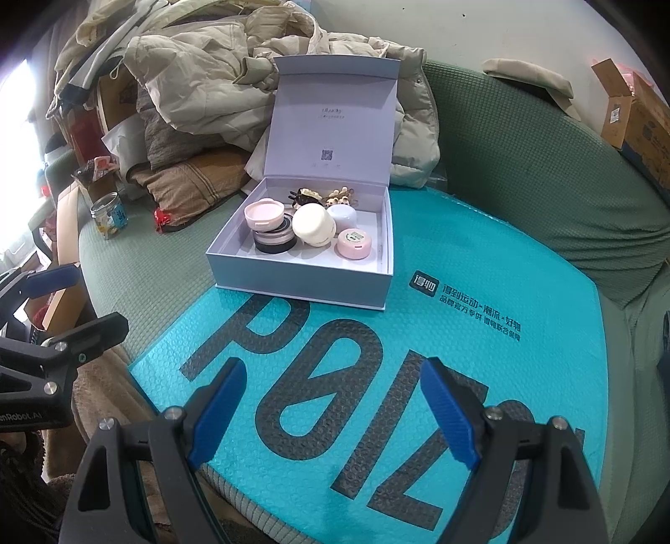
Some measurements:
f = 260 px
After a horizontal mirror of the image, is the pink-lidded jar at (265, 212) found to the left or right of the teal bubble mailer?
right
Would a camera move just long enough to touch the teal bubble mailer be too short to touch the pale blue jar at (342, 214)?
yes
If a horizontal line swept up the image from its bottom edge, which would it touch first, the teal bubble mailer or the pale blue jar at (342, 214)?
the teal bubble mailer
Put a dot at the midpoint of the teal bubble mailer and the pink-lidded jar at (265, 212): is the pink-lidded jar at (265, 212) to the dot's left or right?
left
